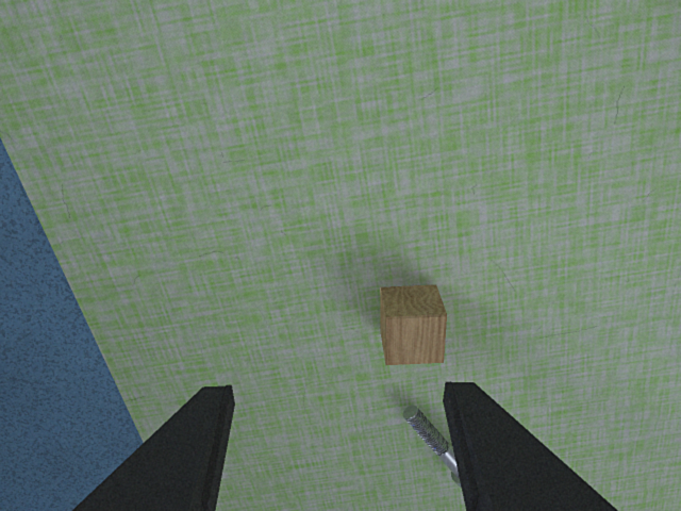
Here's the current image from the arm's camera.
[request] Is the block seen at [413, 325] further left than the gripper is?
A: Yes B: No
[reply] B
[request] How far does the hand have to reach forward to get level with the bolt seen at [432, 439]?
A: 0.8 in B: 1.8 in C: 2.6 in D: 1.2 in
[reply] C
[request] Where does the bolt seen at [432, 439] sit, left or right, with respect to the gripper?
A: right B: left
[reply] A
[request] hey which is nearer the gripper tips, pixel [306, 422] or pixel [599, 328]?
A: pixel [306, 422] B: pixel [599, 328]
[reply] A
[request] Would you say pixel [66, 297] is less than 14 in from the gripper's fingertips?
A: Yes B: No
[reply] A
[request] If the end effector travels 4 in straight along where it's pointed, does it stop short of the block seen at [413, 325]?
A: No B: Yes
[reply] A
